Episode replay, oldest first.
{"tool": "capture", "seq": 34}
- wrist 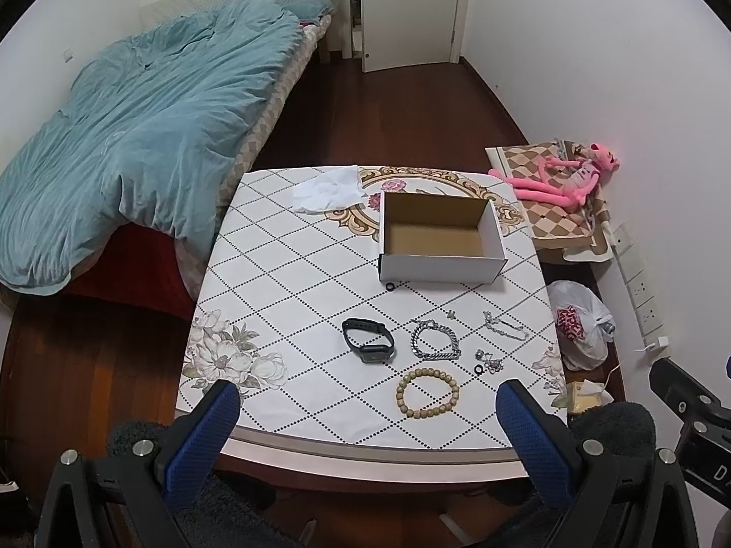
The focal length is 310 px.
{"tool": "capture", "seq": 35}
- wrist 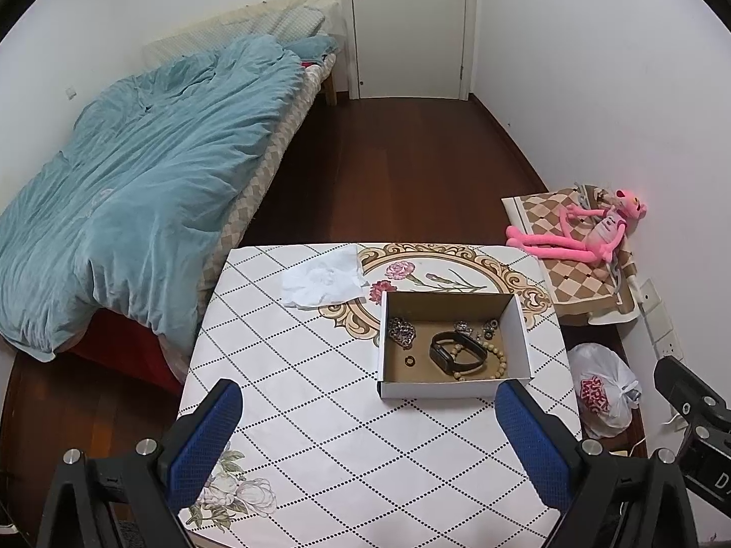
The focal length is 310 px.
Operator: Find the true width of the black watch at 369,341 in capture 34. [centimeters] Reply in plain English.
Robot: The black watch at 369,341 in capture 34 measures 6.8 centimeters across.
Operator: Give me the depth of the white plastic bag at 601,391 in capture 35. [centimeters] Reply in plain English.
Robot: The image puts the white plastic bag at 601,391 in capture 35 at a depth of 58.0 centimeters.
